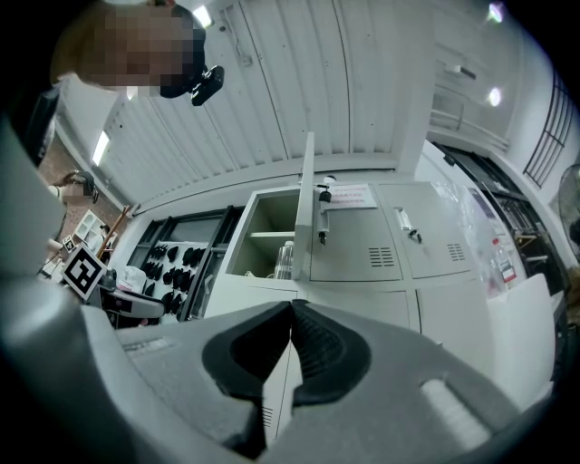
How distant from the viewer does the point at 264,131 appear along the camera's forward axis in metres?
1.316

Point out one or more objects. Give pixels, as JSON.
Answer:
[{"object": "open door", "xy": [308, 230]}]

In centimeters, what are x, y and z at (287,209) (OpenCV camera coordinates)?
(-1.2, -12.4, 75.3)

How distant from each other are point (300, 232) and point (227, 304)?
352mm

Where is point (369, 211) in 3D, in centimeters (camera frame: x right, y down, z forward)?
(28.8, -7.5, 45.5)

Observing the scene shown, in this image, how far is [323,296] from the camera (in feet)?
1.077

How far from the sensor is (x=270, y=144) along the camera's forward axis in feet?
4.723

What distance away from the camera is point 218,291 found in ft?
1.317

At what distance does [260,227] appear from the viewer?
2.290ft

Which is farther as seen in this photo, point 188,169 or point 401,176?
point 188,169

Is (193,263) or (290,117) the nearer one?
(290,117)

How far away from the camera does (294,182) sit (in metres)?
1.437

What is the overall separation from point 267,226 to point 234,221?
1.356 meters

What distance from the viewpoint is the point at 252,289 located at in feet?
1.261

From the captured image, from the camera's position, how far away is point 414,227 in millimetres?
372

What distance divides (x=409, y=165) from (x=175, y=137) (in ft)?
9.523

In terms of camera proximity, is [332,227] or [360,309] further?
[332,227]

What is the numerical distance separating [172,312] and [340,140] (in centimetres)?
275.9
